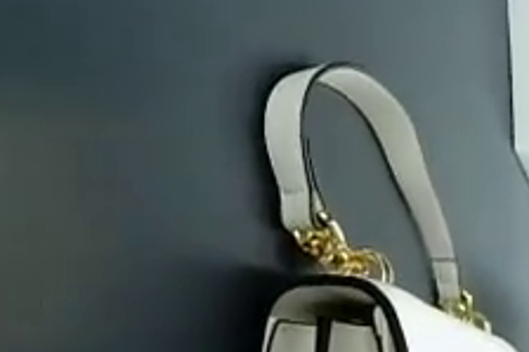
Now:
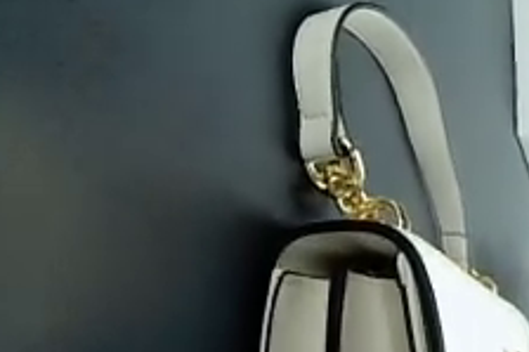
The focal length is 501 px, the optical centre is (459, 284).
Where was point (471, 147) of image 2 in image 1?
[462, 172]
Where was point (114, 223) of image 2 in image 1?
[100, 327]
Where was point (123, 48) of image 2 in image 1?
[90, 160]
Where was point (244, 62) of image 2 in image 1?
[212, 144]
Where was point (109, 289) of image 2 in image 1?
out of view
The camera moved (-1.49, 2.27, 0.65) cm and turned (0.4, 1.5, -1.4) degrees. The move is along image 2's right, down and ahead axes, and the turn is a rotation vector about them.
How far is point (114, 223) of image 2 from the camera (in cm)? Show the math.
In image 1: (100, 327)
Lens distortion: too large to triangulate
Depth ≈ 9.1 cm
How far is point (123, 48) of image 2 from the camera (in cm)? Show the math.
In image 1: (90, 160)
Lens distortion: too large to triangulate
Depth ≈ 8.7 cm
